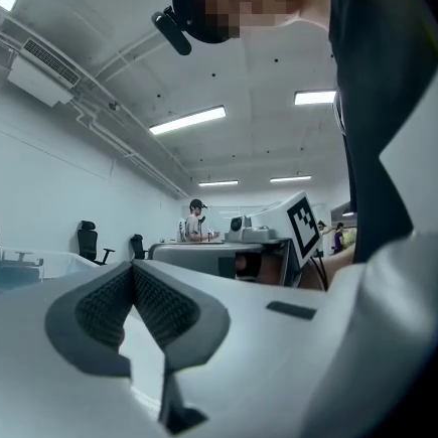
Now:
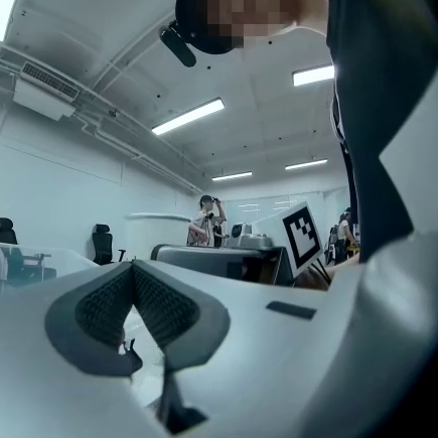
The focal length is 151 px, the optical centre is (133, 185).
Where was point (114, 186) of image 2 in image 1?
[103, 183]
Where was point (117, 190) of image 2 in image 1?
[105, 187]
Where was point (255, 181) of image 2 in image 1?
[239, 190]
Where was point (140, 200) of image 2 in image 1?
[127, 199]
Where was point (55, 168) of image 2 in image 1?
[44, 157]
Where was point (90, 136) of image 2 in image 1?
[84, 127]
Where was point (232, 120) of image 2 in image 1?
[225, 129]
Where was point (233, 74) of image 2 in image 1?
[235, 84]
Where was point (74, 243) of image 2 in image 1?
[57, 240]
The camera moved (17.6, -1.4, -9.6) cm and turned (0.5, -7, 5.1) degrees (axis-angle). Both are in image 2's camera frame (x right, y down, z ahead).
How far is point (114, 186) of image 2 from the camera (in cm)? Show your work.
In image 1: (103, 183)
Lens distortion: small
Corrected for the turn = (103, 183) rotated by (-0.5, 7, -5.1) degrees = (122, 186)
Shift in x = 122 - 114 = 8 px, too small to triangulate
Depth ≈ 350.5 cm
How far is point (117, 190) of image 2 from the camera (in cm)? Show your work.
In image 1: (105, 187)
Lens distortion: small
Corrected for the turn = (105, 187) rotated by (-0.5, 7, -5.1) degrees = (124, 190)
Shift in x = 124 - 117 = 7 px, too small to triangulate
Depth ≈ 354.9 cm
